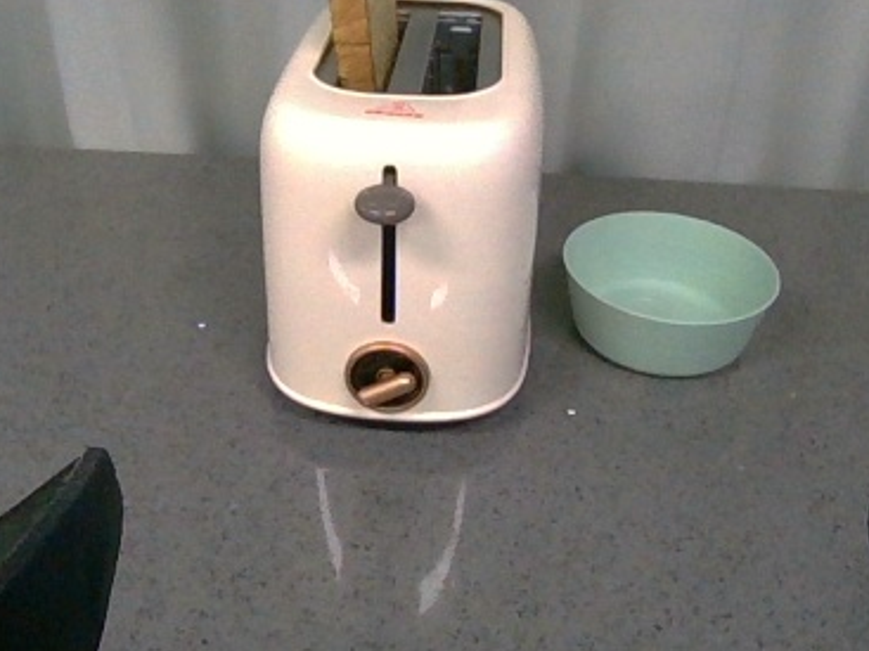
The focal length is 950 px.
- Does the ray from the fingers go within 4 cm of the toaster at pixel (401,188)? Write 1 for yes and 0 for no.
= 0
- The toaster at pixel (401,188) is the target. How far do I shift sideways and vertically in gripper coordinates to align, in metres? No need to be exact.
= 0.01 to the left / 0.09 down
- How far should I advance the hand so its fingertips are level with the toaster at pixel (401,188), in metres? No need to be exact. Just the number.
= 0.28
